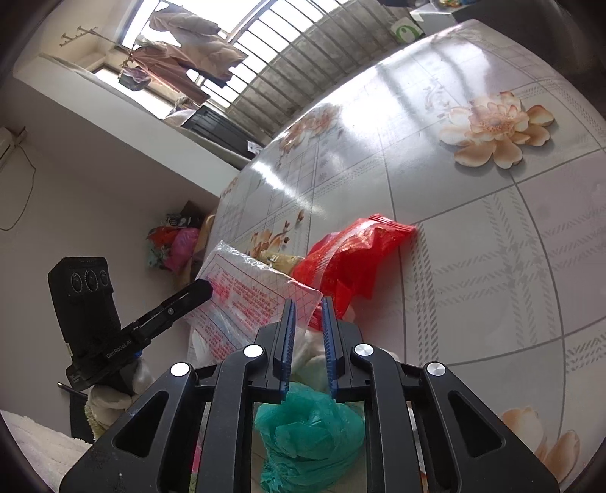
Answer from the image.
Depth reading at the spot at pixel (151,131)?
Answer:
946mm
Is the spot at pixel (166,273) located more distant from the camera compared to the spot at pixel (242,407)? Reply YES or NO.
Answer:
YES
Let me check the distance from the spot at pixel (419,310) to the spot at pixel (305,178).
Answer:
250mm
